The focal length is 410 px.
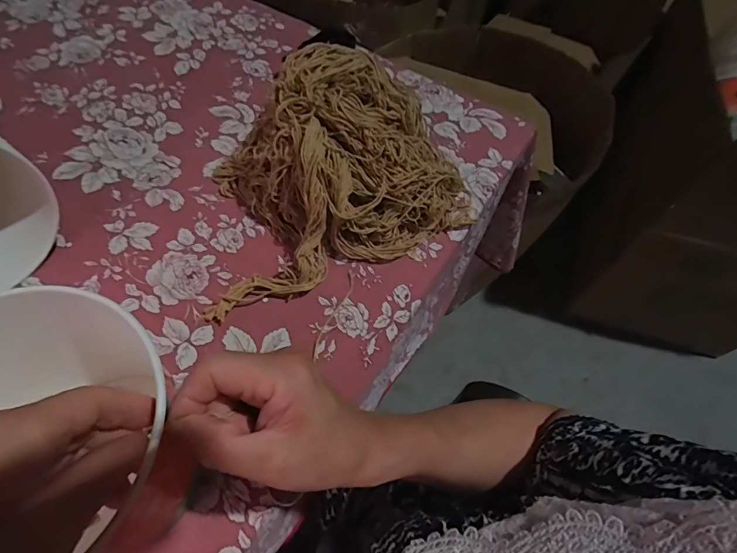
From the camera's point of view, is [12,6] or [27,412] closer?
[27,412]

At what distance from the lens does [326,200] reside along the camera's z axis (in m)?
0.38

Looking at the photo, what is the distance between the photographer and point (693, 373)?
3.855ft

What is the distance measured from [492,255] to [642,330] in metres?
1.07

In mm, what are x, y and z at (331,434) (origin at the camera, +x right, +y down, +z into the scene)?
(-20, 87, 224)

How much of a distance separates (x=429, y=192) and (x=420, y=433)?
9.23 inches

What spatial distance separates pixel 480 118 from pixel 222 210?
0.35m

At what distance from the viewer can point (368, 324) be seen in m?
0.39

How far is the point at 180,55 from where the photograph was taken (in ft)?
1.90

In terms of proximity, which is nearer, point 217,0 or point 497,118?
point 497,118

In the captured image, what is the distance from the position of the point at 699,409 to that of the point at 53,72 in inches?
66.93

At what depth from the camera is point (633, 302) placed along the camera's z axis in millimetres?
1395

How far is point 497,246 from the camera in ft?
2.34

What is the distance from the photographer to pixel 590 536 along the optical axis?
20.5 centimetres

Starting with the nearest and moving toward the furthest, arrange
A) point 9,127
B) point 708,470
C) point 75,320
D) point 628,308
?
point 708,470 < point 75,320 < point 9,127 < point 628,308

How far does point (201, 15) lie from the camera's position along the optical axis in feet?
2.07

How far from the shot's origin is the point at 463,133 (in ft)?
1.72

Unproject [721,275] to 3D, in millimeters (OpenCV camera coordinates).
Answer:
(876, -2, 1014)

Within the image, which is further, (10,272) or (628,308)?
(628,308)

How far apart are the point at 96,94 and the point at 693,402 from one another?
1.60 metres

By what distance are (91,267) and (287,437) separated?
0.31 m

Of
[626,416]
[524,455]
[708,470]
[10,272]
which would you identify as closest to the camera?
[708,470]

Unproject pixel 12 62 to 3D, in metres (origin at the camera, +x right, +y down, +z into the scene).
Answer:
(-0.484, -0.291, 0.556)
